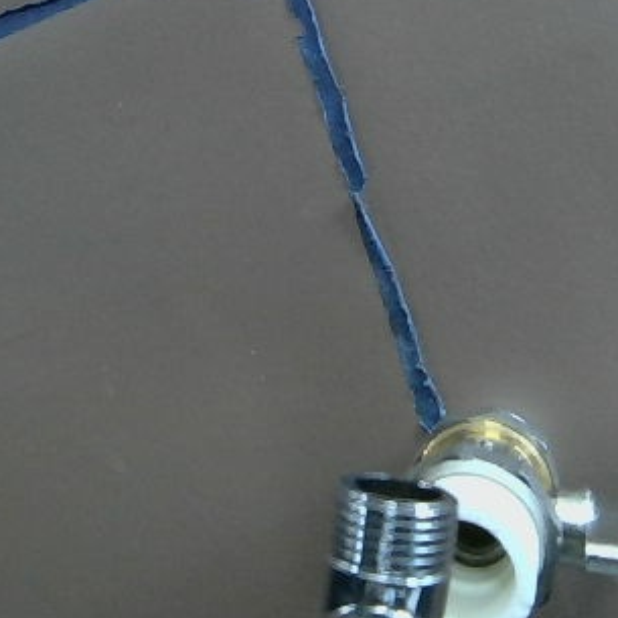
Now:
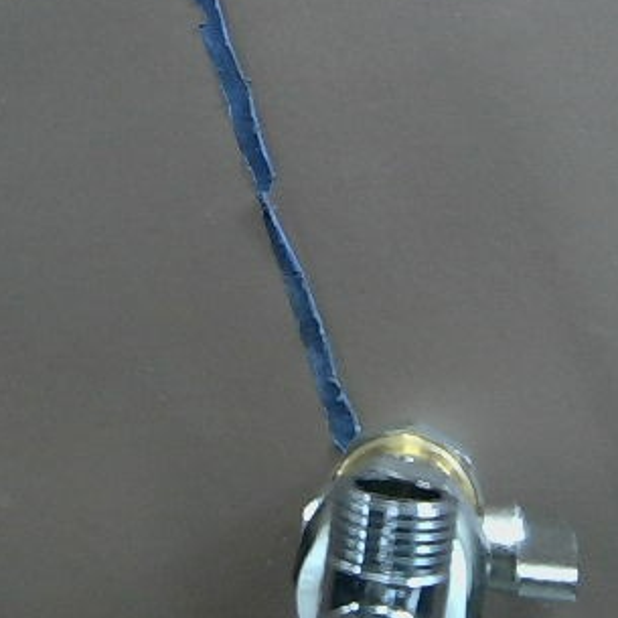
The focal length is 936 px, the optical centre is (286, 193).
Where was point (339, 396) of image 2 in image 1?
[425, 381]
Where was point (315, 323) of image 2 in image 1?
[403, 314]
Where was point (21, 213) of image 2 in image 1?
[135, 209]
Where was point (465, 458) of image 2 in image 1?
[542, 444]
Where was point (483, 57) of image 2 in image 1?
[565, 67]
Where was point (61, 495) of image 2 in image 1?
[172, 463]
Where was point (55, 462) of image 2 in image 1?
[167, 434]
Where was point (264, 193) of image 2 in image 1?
[357, 193]
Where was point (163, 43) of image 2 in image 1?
[263, 54]
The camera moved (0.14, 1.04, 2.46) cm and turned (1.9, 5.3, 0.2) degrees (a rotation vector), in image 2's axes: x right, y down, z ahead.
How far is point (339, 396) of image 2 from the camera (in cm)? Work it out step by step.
Same point in image 1: (425, 381)
Lens distortion: small
Without the rotation = (425, 381) rotated by (-1.9, -5.3, -0.2) degrees = (339, 411)
Disparity in y = 411 - 396 = 15 px
Pixels from centre = 411 - 193 = 218 px
Depth = (focal length · move down - pixels from centre · move ahead) / disparity = (936 · 1.04 - 218 · 2.46) / 15 = (973.44 - 536.28) / 15 = 437.16 / 15 = 29.1 cm
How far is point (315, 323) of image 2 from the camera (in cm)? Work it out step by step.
Same point in image 1: (403, 314)
Lens distortion: small
Without the rotation = (403, 314) rotated by (-1.9, -5.3, -0.2) degrees = (317, 344)
Disparity in y = 344 - 323 = 21 px
Pixels from centre = 344 - 193 = 151 px
Depth = (focal length · move down - pixels from centre · move ahead) / disparity = (936 · 1.04 - 151 · 2.46) / 21 = (973.44 - 371.46) / 21 = 601.98 / 21 = 28.7 cm
